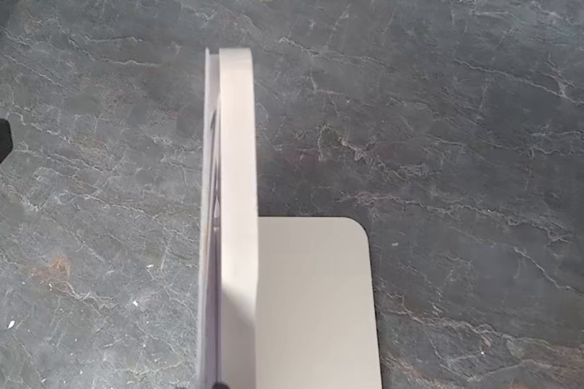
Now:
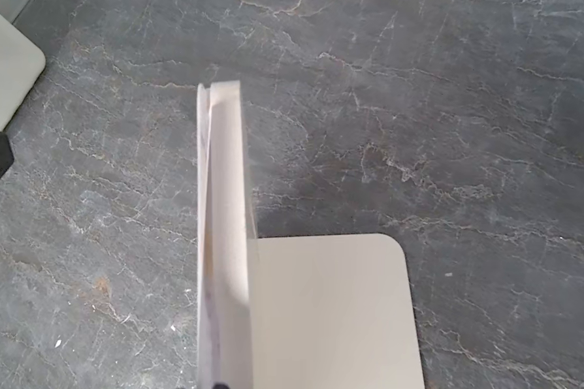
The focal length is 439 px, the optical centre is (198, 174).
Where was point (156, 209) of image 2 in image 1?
[117, 186]
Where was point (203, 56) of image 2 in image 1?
[164, 35]
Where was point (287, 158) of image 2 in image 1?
hidden
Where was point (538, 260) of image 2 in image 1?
[470, 230]
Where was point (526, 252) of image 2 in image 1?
[460, 224]
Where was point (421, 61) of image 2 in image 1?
[372, 49]
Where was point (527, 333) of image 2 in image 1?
[460, 294]
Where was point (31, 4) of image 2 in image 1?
out of view
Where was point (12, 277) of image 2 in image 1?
out of view
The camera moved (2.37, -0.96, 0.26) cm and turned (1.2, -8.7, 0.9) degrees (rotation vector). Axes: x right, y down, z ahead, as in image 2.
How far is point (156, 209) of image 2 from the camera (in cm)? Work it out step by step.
Same point in image 1: (117, 186)
Lens distortion: small
Without the rotation = (117, 186) rotated by (-1.2, 8.7, -0.9) degrees = (185, 196)
Disparity in x = 185 - 156 = 29 px
Pixels from centre = 185 - 198 = -13 px
Depth = (focal length * move right - pixels from centre * move ahead) / disparity = (439 * 2.37 - (-13) * 0.26) / 29 = (1040.43 - (-3.38)) / 29 = 1043.81 / 29 = 36.0 cm
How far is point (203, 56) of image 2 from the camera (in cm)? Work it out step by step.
Same point in image 1: (164, 35)
Lens distortion: small, but non-square pixels can throw off triangulation
Depth ≈ 39.4 cm
